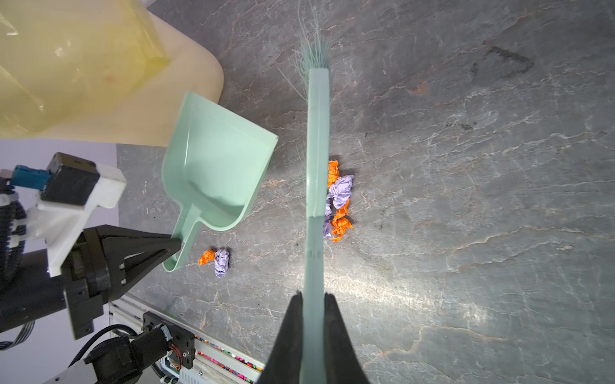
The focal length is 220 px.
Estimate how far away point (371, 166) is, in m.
0.284
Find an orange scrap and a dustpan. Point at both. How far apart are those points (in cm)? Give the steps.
Orange scrap: at (208, 256), depth ≈ 42.5 cm
Dustpan: at (221, 148), depth ≈ 28.4 cm
Gap in the image plane ≈ 19.6 cm
Depth gap = 42.5 − 28.4 = 14.1 cm
Total distance = √(gap in the image plane² + depth gap²) = √(19.6² + 14.1²) = 24.1 cm
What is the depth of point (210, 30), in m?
0.426
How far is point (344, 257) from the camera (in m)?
0.304
